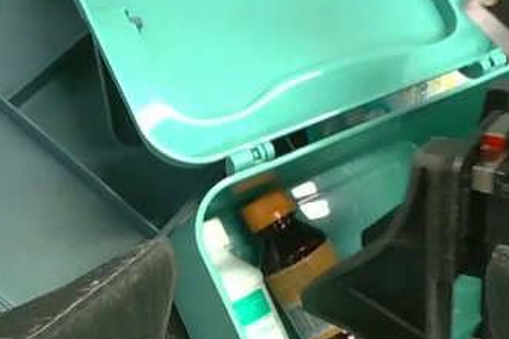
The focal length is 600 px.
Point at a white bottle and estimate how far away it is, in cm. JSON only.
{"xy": [241, 278], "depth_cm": 31.9}
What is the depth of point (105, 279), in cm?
11.3
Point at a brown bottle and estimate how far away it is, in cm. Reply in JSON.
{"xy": [299, 253], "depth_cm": 33.6}
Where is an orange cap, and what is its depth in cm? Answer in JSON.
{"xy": [275, 204], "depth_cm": 34.3}
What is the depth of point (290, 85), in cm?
29.1
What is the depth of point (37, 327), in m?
0.090
